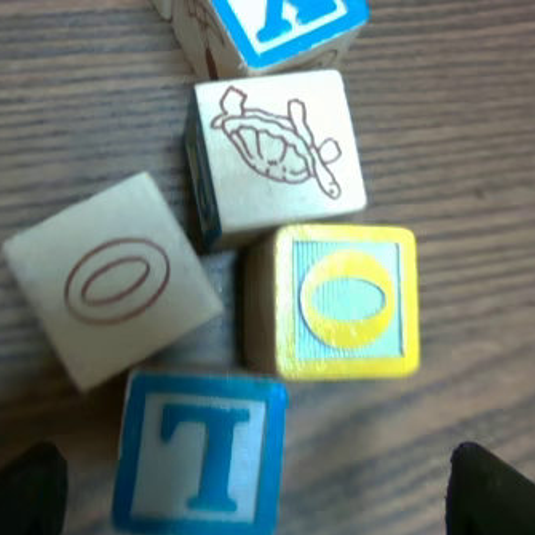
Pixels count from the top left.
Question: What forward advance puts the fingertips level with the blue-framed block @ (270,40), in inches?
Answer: 1.6

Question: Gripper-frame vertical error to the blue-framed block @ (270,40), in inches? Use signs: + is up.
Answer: 2.8

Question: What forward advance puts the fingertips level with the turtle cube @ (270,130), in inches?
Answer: 1.3

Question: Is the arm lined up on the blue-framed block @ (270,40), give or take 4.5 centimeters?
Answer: nope

